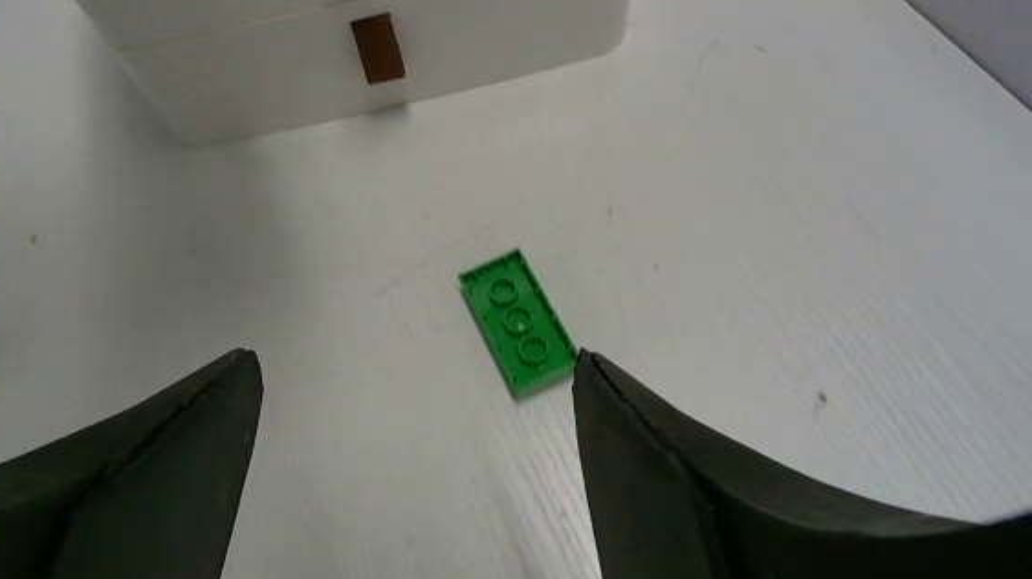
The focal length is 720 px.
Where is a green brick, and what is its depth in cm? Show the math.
Pixel: (516, 319)
Edge pixels: (487, 339), (551, 307)
Size in the image = √((551 - 487)² + (339 - 307)²) = 72 px
True size ≈ 3.2 cm
Depth = focal length · true size / size in the image = 720 · 3.2 / 72 = 32.0 cm
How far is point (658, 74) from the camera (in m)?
0.385
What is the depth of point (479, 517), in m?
0.293
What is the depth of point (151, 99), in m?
0.384
